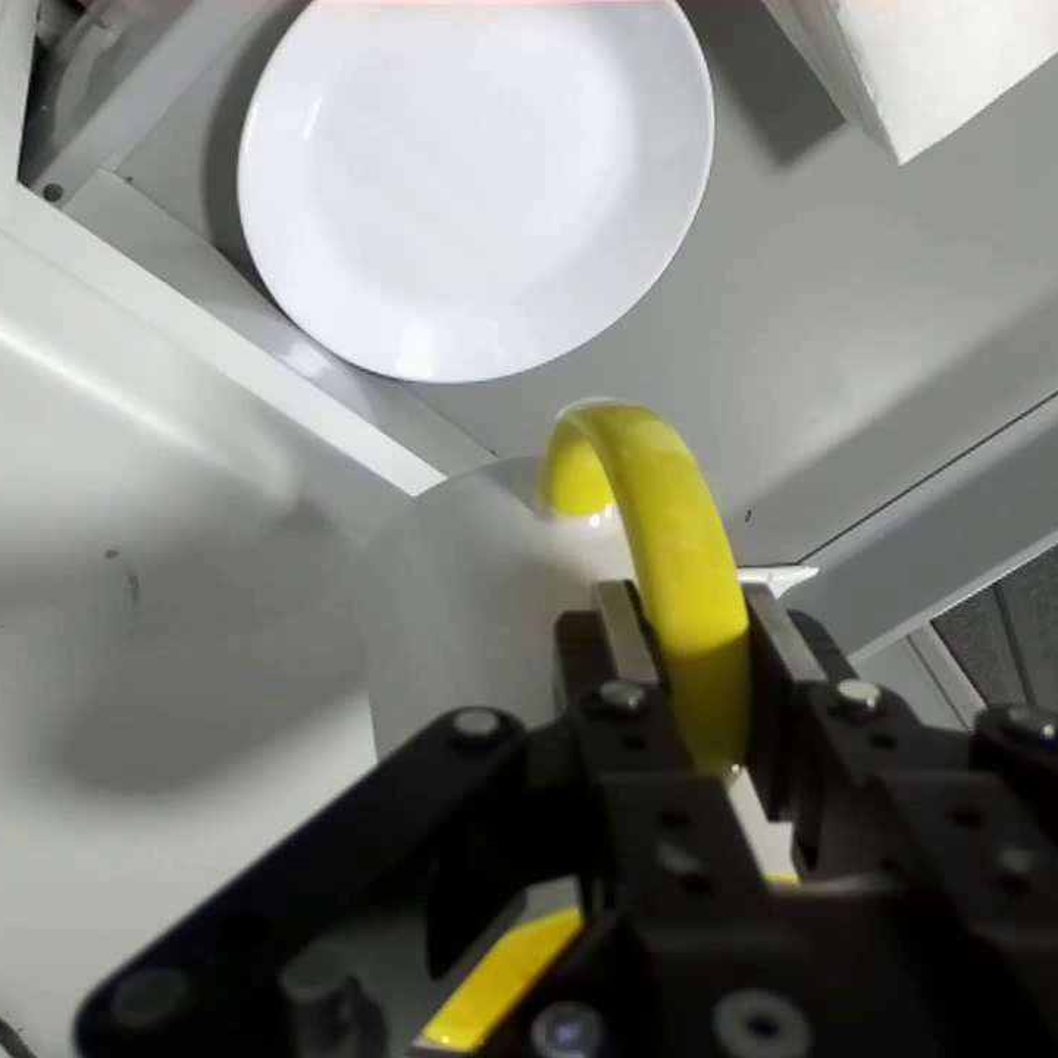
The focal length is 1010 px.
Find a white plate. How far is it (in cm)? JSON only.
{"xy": [475, 152], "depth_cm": 39.8}
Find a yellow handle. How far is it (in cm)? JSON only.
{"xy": [619, 460], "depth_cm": 16.5}
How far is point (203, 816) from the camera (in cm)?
33.6
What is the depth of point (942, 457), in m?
0.626
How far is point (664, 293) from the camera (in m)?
0.479
